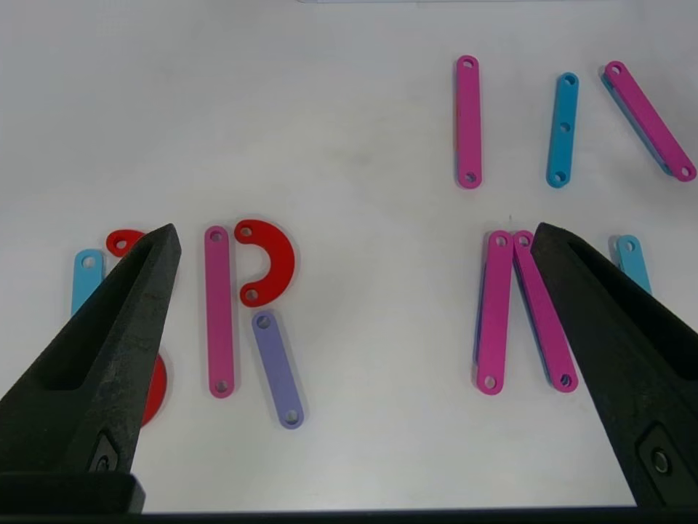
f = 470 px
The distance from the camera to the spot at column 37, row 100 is 37.7 centimeters.
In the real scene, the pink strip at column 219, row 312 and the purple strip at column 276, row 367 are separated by 5.9 centimeters, point to point.
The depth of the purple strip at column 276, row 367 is 34.1 centimeters.
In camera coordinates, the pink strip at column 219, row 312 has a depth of 34.5 centimeters.
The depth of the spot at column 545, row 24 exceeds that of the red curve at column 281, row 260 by 10.8 centimeters.
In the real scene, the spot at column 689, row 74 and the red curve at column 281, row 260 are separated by 44.6 centimeters, point to point.
